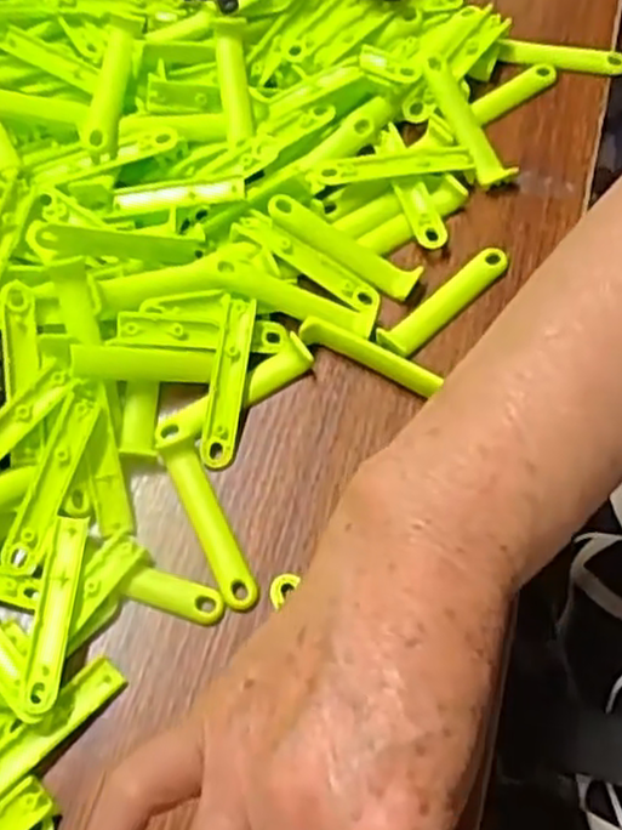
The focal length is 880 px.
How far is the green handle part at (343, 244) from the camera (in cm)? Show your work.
Edges: (267, 207), (413, 288)
Actual span ≈ 7.7 cm
Apparent span = √((413 - 267)² + (288 - 207)²) = 167 px
Distance = focal length · actual span / apparent span = 880 · 7.7 / 167 = 40.6 cm
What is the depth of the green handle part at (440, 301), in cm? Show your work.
Edges: (387, 348), (508, 256)
Actual span ≈ 6.9 cm
Apparent span = √((508 - 387)² + (348 - 256)²) = 152 px
Distance = focal length · actual span / apparent span = 880 · 6.9 / 152 = 39.9 cm
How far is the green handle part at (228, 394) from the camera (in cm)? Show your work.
Edges: (241, 299), (213, 470)
Actual span ≈ 7.5 cm
Apparent span = √((241 - 213)² + (470 - 299)²) = 173 px
Distance = focal length · actual span / apparent span = 880 · 7.5 / 173 = 38.2 cm
